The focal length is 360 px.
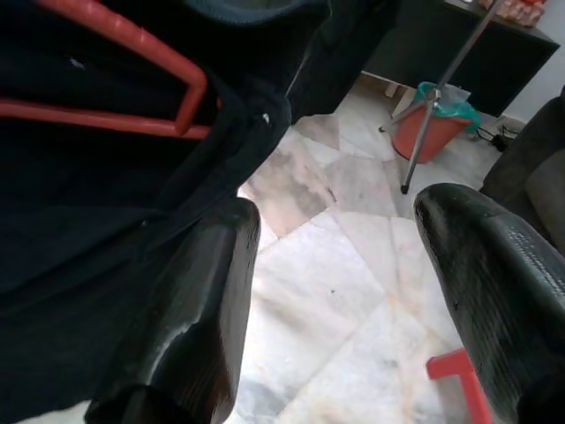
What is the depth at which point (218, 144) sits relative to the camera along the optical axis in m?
0.135

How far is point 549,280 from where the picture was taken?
0.187 ft

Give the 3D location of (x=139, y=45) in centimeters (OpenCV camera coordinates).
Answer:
(-4.8, -5.4, 11.9)

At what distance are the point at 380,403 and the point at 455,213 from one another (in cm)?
87.1

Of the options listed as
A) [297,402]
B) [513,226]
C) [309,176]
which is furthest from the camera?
[309,176]

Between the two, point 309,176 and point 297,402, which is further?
point 309,176

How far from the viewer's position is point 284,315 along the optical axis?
87.3cm

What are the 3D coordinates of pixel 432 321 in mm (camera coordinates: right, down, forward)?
(414, 315, 1002)

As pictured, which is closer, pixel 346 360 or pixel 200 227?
pixel 200 227

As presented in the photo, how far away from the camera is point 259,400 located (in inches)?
28.92

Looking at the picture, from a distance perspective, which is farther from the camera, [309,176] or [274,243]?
[309,176]

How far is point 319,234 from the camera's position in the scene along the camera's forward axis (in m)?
1.078

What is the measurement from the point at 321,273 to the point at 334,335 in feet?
0.564

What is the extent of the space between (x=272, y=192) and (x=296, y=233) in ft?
0.543

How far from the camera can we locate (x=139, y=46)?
0.119m

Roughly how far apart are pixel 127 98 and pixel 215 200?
6.0 centimetres

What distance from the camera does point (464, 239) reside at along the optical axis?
7.5 centimetres

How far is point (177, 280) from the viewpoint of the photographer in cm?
6.2

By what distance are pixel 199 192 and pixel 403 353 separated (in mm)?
939

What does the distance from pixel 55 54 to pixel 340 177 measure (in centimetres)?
119.5

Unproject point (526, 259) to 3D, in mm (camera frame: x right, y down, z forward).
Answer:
(41, 9, 61)

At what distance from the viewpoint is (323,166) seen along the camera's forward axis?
130.2 cm

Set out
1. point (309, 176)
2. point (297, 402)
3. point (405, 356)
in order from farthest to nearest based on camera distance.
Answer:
point (309, 176), point (405, 356), point (297, 402)
